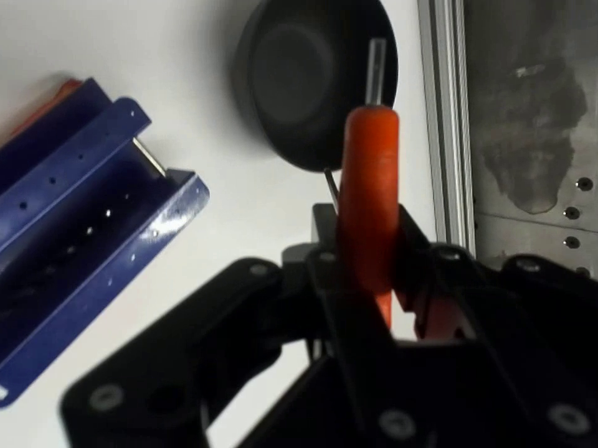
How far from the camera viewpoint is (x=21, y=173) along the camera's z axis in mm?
273

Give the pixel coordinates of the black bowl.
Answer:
[292, 74]

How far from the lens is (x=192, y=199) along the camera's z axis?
1.071ft

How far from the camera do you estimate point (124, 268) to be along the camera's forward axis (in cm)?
30.0

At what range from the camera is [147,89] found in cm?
37.0

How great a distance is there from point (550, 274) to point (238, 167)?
347 millimetres

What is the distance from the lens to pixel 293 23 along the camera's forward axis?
0.414 meters

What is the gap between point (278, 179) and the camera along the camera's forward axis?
0.467 meters

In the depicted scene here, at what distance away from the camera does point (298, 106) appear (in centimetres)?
44.4

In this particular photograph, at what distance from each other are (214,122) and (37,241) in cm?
18.1

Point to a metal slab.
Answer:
(541, 137)

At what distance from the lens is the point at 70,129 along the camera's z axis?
0.299 metres

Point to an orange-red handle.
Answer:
(369, 174)

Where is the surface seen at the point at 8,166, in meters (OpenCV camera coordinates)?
(-0.177, -0.035, 0.275)

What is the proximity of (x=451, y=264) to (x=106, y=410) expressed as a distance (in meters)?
0.086

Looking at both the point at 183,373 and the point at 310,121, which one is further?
the point at 310,121

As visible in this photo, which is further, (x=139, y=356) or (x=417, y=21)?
(x=417, y=21)

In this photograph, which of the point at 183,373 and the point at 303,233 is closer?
the point at 183,373

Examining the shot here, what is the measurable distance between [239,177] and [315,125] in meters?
0.091

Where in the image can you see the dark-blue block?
(50, 218)

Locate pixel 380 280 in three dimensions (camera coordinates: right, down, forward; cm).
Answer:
(2.6, 1.8, 14.5)
